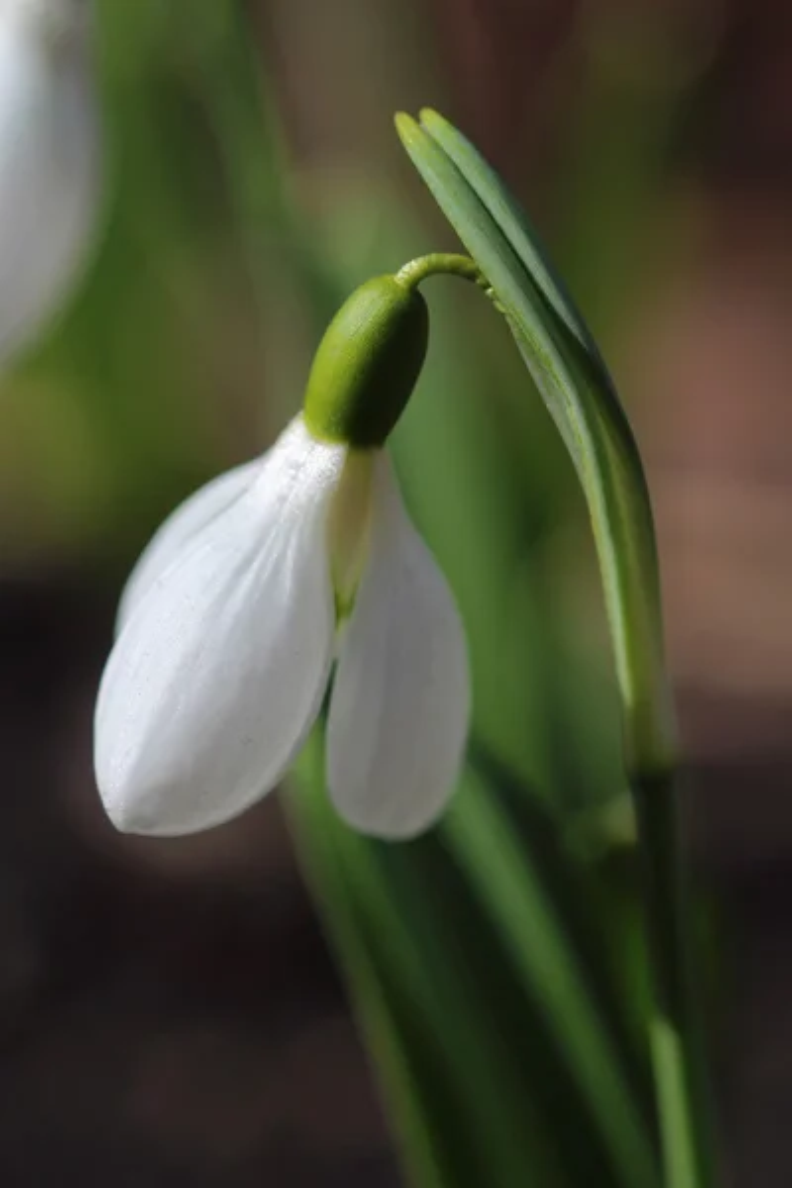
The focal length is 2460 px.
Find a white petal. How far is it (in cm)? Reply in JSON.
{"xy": [222, 656], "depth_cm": 13.2}
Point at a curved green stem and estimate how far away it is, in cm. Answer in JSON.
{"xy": [440, 268], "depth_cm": 13.1}
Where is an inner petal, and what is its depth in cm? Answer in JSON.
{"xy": [351, 527], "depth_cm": 13.8}
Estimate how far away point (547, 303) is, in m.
0.129
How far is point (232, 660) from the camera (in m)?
0.132
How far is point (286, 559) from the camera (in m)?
0.136
